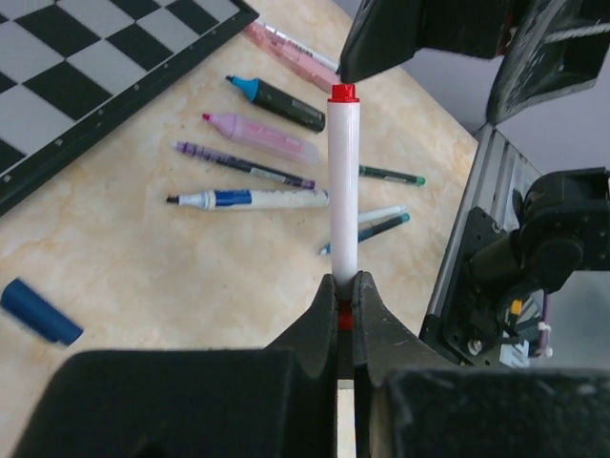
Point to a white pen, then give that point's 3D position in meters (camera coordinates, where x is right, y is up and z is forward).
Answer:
(343, 181), at (0.012, 0.015, 0.129)

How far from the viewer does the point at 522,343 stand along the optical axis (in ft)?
1.329

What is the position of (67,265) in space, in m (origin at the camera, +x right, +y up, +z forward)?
(-0.133, -0.021, 0.247)

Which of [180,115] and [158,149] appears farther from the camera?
[180,115]

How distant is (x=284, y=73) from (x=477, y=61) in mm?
322

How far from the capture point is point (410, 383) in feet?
0.128

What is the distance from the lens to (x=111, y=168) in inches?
11.30

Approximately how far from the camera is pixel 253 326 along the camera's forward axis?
28.2cm

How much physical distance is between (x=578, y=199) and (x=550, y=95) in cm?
19.1

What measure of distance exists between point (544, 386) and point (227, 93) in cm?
37.6

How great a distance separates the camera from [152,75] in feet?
1.029

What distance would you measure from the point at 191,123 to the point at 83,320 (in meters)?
0.169

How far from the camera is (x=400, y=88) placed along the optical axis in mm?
536

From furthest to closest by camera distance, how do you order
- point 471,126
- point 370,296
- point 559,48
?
point 471,126 → point 559,48 → point 370,296

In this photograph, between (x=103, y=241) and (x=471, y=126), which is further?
(x=471, y=126)

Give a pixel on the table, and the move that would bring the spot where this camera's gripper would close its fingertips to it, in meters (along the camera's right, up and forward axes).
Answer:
[130, 258], offset (-0.123, 0.002, 0.117)

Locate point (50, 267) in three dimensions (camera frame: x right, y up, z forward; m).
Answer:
(-0.140, -0.021, 0.242)

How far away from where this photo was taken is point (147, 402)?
0.033 metres

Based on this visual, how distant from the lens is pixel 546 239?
30.9cm
